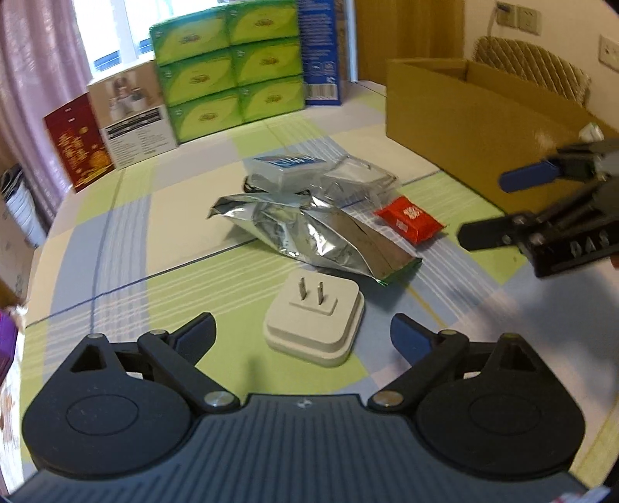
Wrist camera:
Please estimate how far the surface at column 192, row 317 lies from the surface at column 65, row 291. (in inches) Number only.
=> 7.5
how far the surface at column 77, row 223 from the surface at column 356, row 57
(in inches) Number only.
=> 29.1
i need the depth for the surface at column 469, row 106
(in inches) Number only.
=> 10.1
